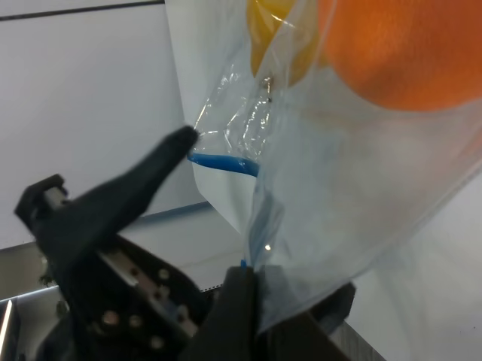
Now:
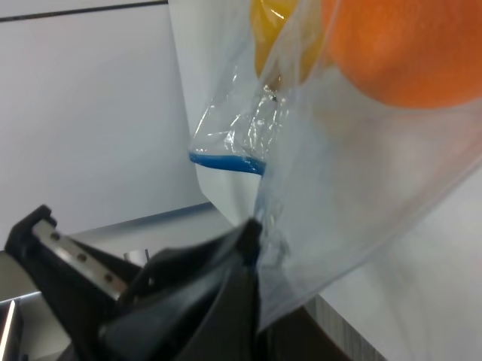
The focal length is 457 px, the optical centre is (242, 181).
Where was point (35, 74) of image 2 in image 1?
[32, 74]
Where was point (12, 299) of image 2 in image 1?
[9, 299]
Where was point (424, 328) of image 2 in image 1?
[420, 327]
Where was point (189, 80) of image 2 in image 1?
[186, 79]
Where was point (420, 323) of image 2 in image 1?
[416, 323]
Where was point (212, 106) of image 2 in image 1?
[209, 105]
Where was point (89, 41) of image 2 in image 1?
[85, 41]
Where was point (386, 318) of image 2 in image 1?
[382, 317]
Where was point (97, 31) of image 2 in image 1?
[93, 31]
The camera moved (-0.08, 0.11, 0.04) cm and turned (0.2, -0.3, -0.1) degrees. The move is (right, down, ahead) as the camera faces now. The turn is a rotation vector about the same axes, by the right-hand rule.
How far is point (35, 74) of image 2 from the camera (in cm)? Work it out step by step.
Match in image 1: (32, 74)
Lens distortion: small
Corrected for the turn = (32, 74) rotated by (-0.2, 0.3, 0.1) degrees = (35, 76)
Parallax in y = 76 - 74 = 2 px, too small to triangulate
Depth ≈ 74.1 cm
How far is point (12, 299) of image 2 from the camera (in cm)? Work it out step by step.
Match in image 1: (9, 299)
Lens distortion: small
Corrected for the turn = (9, 299) rotated by (-0.2, 0.3, 0.1) degrees = (12, 300)
Parallax in y = 300 - 299 = 1 px, too small to triangulate
Depth ≈ 315.8 cm
